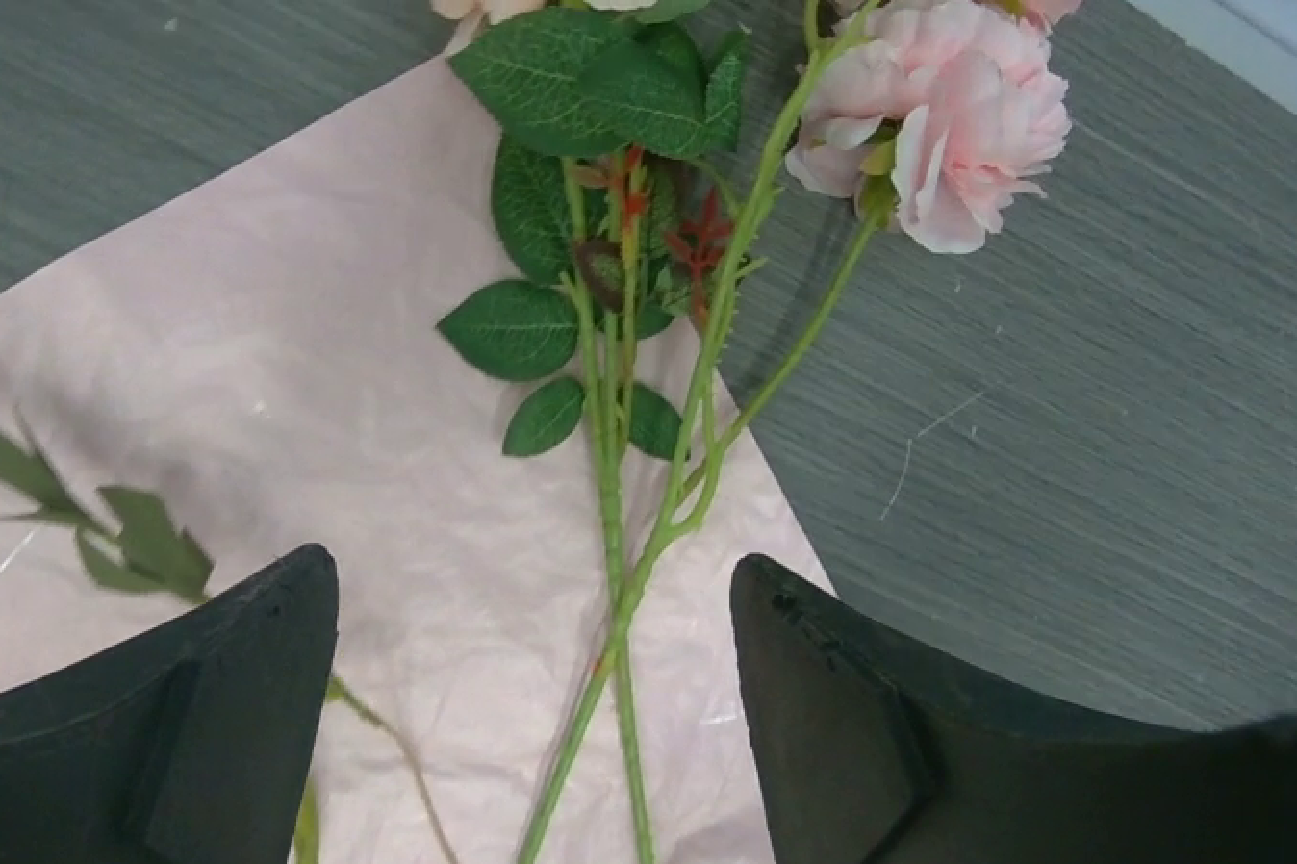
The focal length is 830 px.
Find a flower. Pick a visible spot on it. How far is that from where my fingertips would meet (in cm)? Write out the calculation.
Where the fingertips would meet: pixel (530, 567), depth ≈ 14.9 cm
Flower: pixel (938, 104), depth ≈ 21.9 cm
Forward = object depth - fingertip depth = 21.9 - 14.9 = 7.0 cm
Right of the fingertips ≈ 10.7 cm
Down from the fingertips ≈ -11.4 cm
Total distance = sqrt(forward^2 + right^2 + down^2) = sqrt(7.0^2 + 10.7^2 + (-11.4)^2) = 17.1 cm
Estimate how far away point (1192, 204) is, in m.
0.282
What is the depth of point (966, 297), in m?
0.278
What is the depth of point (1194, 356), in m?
0.290
